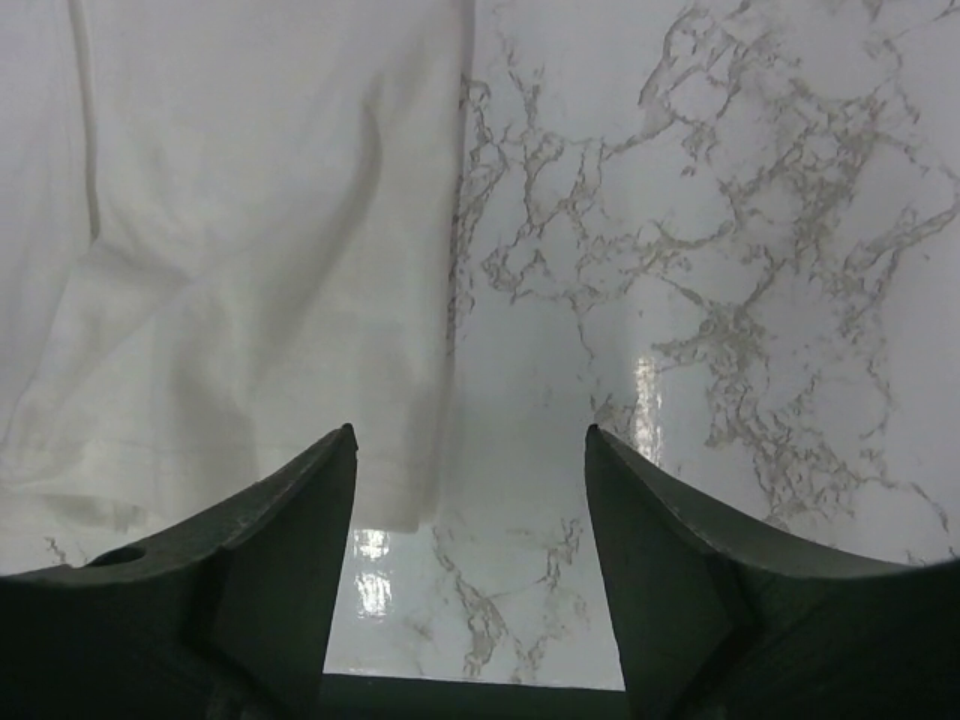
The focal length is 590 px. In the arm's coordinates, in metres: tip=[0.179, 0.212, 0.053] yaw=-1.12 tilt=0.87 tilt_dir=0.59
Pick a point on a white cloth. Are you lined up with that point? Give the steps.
White cloth: at (251, 306)
Where the gripper would land, going straight down: (491, 423)
Error right in the image ≈ -0.082 m
Error up in the image ≈ 0.039 m
Image right, in the arm's axes = (cos(yaw), sin(yaw)) = (cos(-1.12), sin(-1.12)) = (0.436, -0.900)
Image up, in the arm's axes = (-sin(yaw), cos(yaw)) = (0.900, 0.436)
Move = error right * image right + error up * image up = -0.082 * (0.436, -0.900) + 0.039 * (0.900, 0.436) = (-0.001, 0.091) m
Goal = tip + move = (0.179, 0.212) + (-0.001, 0.091) = (0.178, 0.303) m
Length of the move = sqrt((-0.001)^2 + 0.091^2) = 0.091 m
Lined up (within 0.02 m)? 0.091 >= 0.02, so no
